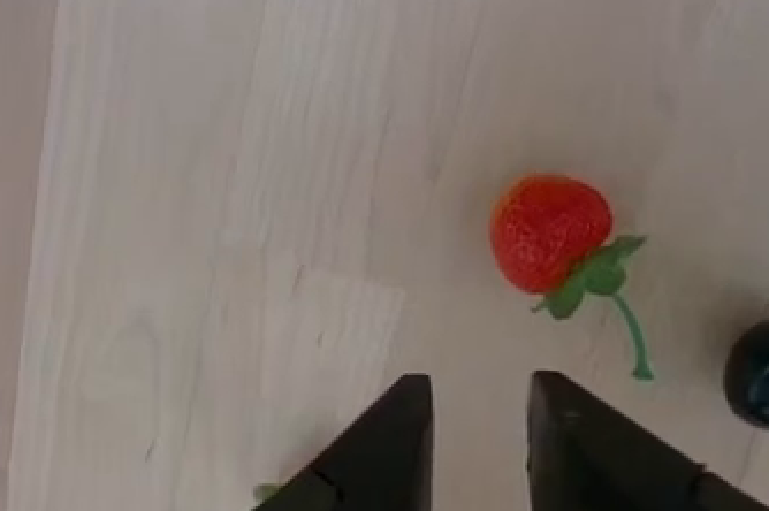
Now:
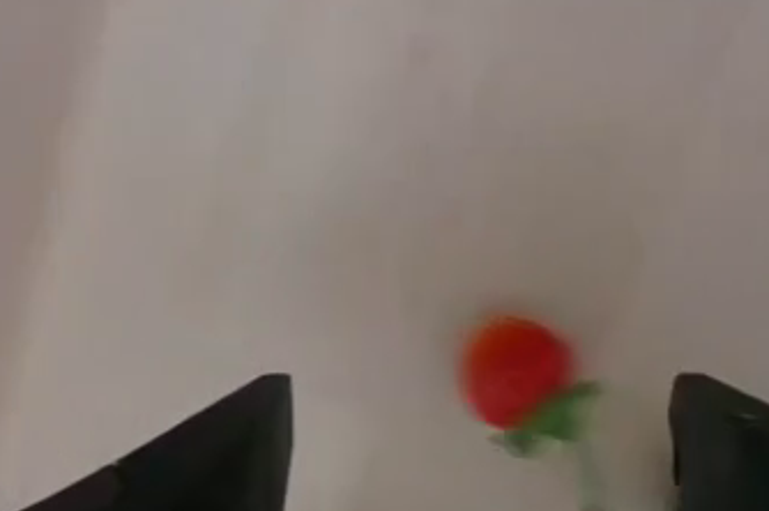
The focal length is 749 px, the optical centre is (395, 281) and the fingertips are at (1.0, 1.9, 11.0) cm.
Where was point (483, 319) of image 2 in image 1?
[509, 178]
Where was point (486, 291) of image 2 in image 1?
[515, 141]
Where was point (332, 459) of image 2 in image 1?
[361, 335]
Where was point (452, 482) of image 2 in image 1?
[488, 352]
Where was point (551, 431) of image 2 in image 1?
[590, 289]
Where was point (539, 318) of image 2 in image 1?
[571, 171]
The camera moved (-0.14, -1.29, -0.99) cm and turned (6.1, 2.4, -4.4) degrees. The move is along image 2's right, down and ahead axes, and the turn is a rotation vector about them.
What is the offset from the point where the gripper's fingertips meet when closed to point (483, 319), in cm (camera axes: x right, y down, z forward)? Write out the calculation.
In image 1: (509, 178)
Lens distortion: small
With the camera's turn undone = (509, 178) rotated by (-6.1, -2.4, 4.4) degrees = (481, 266)
Parallax in y = 266 - 319 = -53 px
Pixels from centre = 266 - 281 = -15 px
Depth = (focal length · move down - pixels from centre · move ahead) / parallax = (749 · (-1.29) - (-15) · (-0.99)) / (-53) = (-966.21 - 14.85) / (-53) = -981.06 / (-53) = 18.5 cm
Right of the camera = (x - centre x) · depth / focal length = (483 - 395) · 18.5 / 749 = 2.2 cm
Down from the camera = (y - centre y) · depth / focal length = (319 - 281) · 18.5 / 749 = 0.9 cm
Offset = (right, down, depth) - fingertips = (2.2, 0.9, 18.5) - (1.0, 1.9, 11.0) = (1.2, -1.0, 7.5) cm
Between the fingers? no
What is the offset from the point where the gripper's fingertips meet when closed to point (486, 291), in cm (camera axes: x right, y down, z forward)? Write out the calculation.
In image 1: (515, 141)
Lens distortion: small
With the camera's turn undone = (515, 141) rotated by (-6.1, -2.4, 4.4) degrees = (489, 231)
Parallax in y = 231 - 291 = -60 px
Pixels from centre = 231 - 281 = -50 px
Depth = (focal length · move down - pixels from centre · move ahead) / parallax = (749 · (-1.29) - (-50) · (-0.99)) / (-60) = (-966.21 - 49.5) / (-60) = -1015.71 / (-60) = 16.9 cm
Right of the camera = (x - centre x) · depth / focal length = (486 - 395) · 16.9 / 749 = 2.1 cm
Down from the camera = (y - centre y) · depth / focal length = (291 - 281) · 16.9 / 749 = 0.2 cm
Offset = (right, down, depth) - fingertips = (2.1, 0.2, 16.9) - (1.0, 1.9, 11.0) = (1.1, -1.7, 5.9) cm
Between the fingers? no
